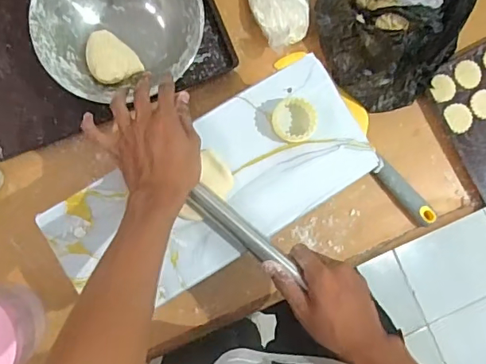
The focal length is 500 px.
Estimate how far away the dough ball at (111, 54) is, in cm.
70.1
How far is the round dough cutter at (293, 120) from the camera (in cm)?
57.6
